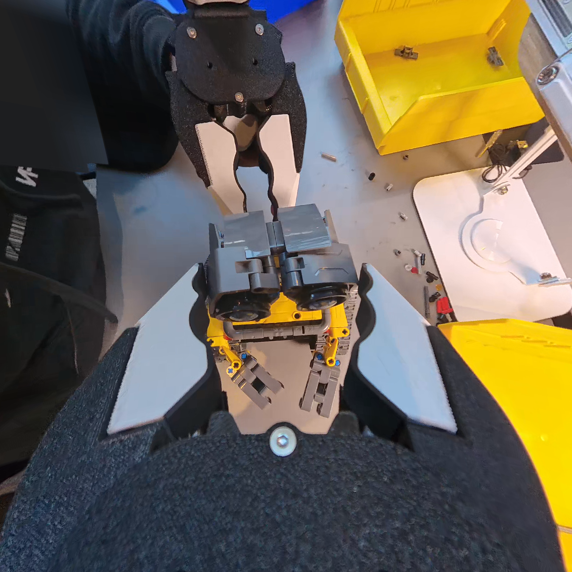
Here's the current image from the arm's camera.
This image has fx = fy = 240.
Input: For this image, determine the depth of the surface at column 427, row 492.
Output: 4.5 cm from the camera.
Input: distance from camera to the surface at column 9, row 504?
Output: Close to 30.9 cm.
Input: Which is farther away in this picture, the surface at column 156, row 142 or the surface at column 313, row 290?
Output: The surface at column 156, row 142 lies farther out.
